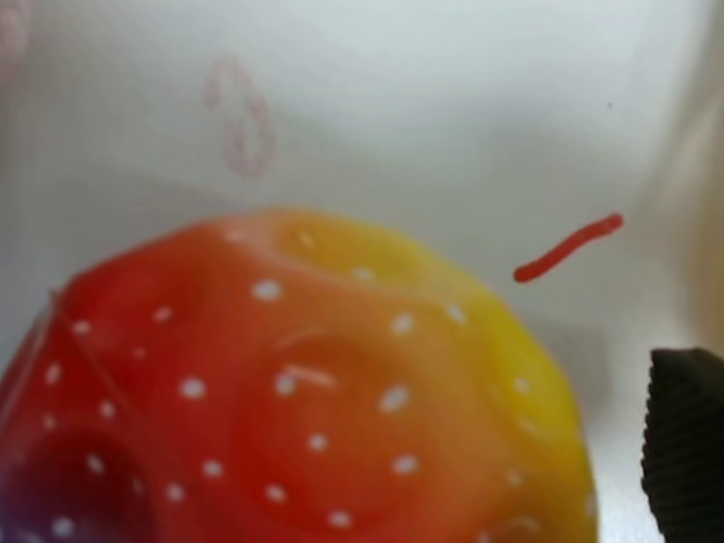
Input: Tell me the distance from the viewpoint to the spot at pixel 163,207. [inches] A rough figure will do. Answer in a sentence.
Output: The camera is separated from the spot at pixel 163,207 by 5 in.
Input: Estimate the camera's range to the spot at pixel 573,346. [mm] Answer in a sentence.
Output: The distance between the lens and the spot at pixel 573,346 is 138 mm.
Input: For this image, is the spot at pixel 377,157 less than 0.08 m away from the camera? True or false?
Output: false
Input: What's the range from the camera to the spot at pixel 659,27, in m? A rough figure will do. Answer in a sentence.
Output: Along the camera's viewing axis, the spot at pixel 659,27 is 0.13 m out.
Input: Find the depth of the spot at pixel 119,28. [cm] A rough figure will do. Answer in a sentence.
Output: In this image, the depth of the spot at pixel 119,28 is roughly 13 cm.
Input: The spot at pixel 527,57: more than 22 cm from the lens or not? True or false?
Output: false
